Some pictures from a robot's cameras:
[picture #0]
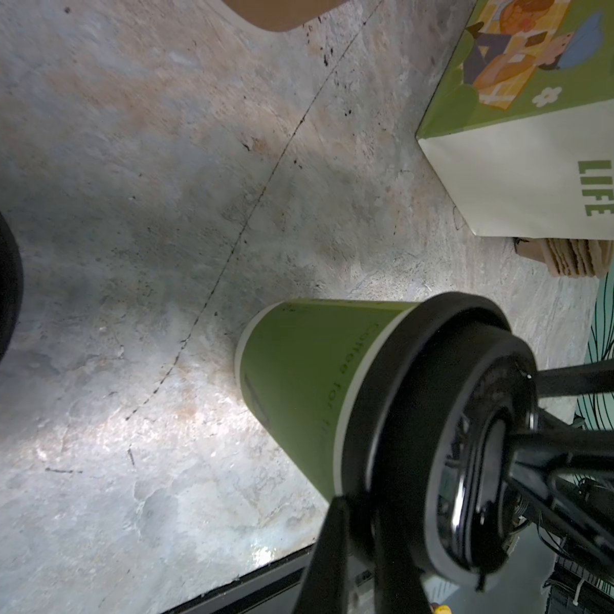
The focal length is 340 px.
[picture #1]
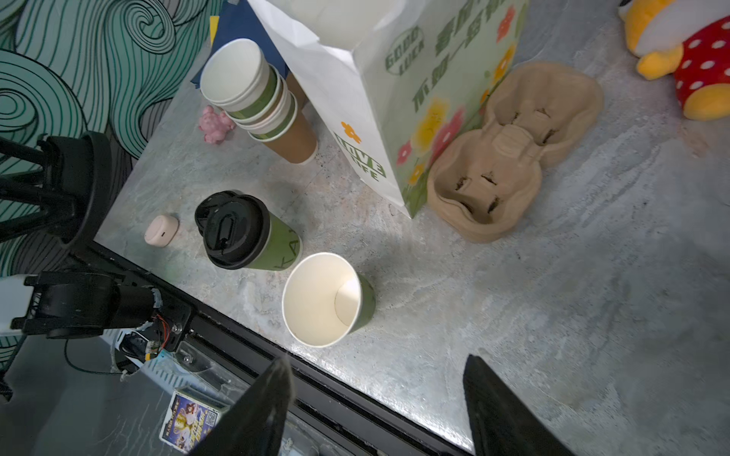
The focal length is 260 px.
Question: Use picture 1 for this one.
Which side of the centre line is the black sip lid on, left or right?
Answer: Left

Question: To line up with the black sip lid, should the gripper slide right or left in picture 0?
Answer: Right

